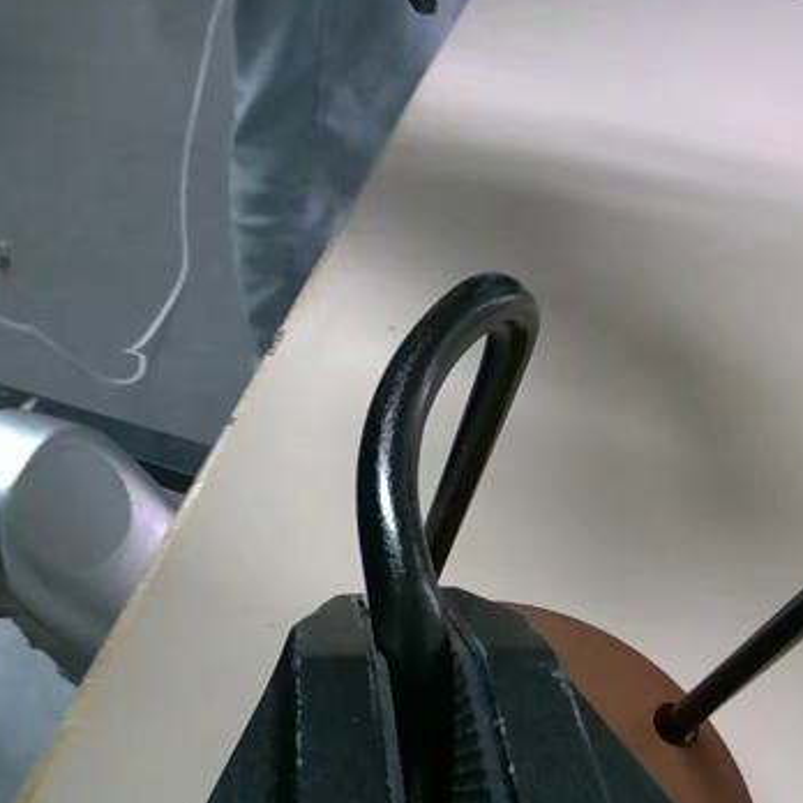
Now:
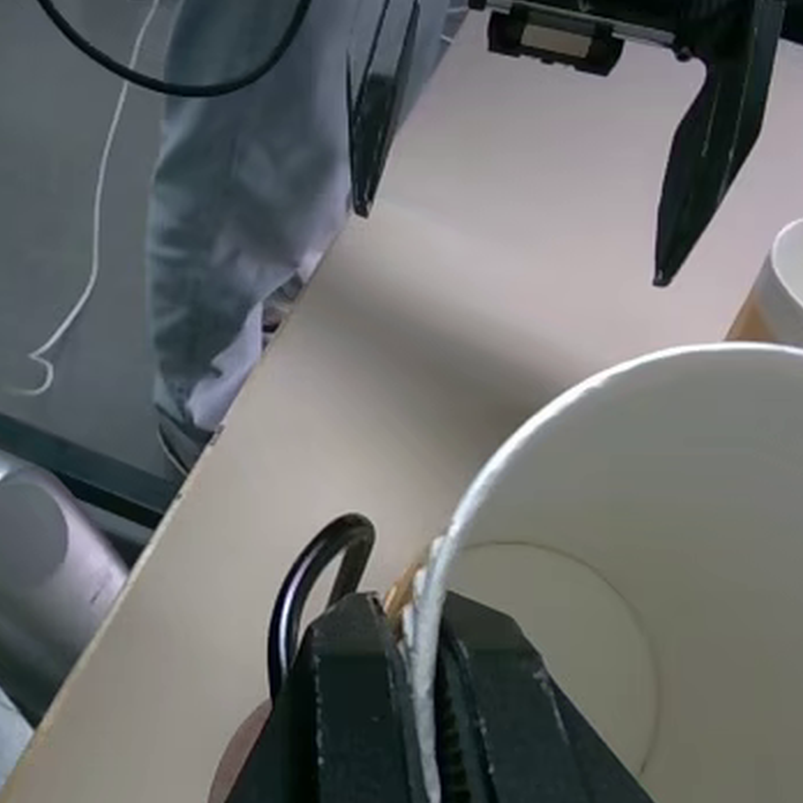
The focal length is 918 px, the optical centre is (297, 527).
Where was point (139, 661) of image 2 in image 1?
[183, 630]
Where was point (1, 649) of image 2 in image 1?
[71, 646]
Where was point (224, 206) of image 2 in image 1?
[304, 157]
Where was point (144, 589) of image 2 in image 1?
[187, 538]
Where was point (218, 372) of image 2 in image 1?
hidden
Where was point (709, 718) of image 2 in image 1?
out of view
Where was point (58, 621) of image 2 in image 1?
hidden
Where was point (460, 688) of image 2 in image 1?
on the gripper
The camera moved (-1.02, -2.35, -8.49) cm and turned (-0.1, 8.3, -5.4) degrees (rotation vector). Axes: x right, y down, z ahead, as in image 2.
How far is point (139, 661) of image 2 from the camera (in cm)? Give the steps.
In image 1: (183, 630)
Lens distortion: small
Corrected for the turn = (183, 630) rotated by (0.1, -8.3, 5.4) degrees = (35, 614)
Parallax in x = 35 - 139 = -104 px
Pixels from centre = 35 - 297 = -262 px
Depth = (focal length × move right - pixels from centre × move ahead) / parallax = (918 × (-1.02) - (-262) × (-8.49)) / (-104) = (-936.36 - 2224.38) / (-104) = -3160.74 / (-104) = 30.4 cm
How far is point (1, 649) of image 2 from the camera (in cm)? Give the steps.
In image 1: (71, 646)
Lens distortion: small
Corrected for the turn = (71, 646) rotated by (0.1, -8.3, 5.4) degrees = (-87, 621)
Parallax in x = -87 - 1 = -88 px
Pixels from centre = -87 - 297 = -384 px
Depth = (focal length × move right - pixels from centre × move ahead) / parallax = (918 × (-1.02) - (-384) × (-8.49)) / (-88) = (-936.36 - 3260.16) / (-88) = -4196.52 / (-88) = 47.7 cm
